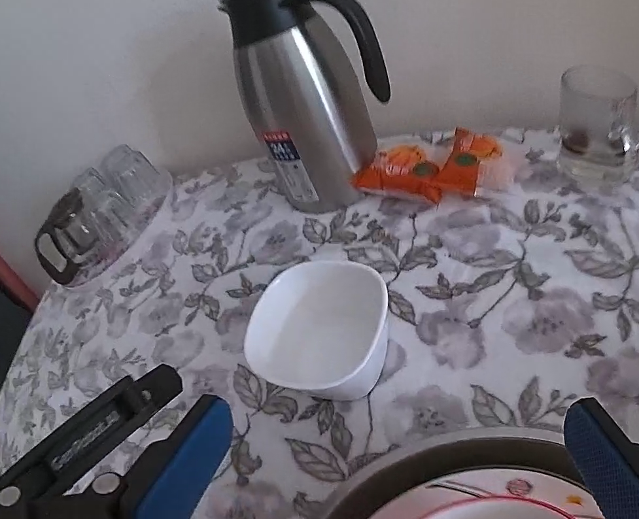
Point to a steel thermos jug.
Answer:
(306, 95)

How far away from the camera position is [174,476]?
0.080 meters

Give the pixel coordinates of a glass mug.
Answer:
(597,124)

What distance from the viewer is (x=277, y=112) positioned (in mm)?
388

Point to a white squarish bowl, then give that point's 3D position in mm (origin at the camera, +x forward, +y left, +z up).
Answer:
[317,330], at (360, 2, -64)

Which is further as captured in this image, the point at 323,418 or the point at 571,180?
the point at 571,180

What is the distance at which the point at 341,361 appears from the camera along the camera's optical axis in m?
0.330

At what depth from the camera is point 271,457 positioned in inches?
11.73

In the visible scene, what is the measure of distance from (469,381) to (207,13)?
551 millimetres

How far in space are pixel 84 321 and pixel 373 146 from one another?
18.69 inches

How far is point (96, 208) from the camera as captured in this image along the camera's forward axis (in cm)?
53.7

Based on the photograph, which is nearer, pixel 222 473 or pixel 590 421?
pixel 590 421

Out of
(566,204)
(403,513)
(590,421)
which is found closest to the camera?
(590,421)

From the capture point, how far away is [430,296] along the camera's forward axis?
1.120ft

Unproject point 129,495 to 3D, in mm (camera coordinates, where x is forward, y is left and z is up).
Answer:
(68, 43, -48)

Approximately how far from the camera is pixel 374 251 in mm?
384

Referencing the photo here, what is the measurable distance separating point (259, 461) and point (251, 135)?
47.5cm

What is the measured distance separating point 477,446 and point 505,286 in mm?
167

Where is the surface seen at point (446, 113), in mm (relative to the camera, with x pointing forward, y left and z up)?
(501, -165, 201)

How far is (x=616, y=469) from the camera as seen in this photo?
6.2 cm
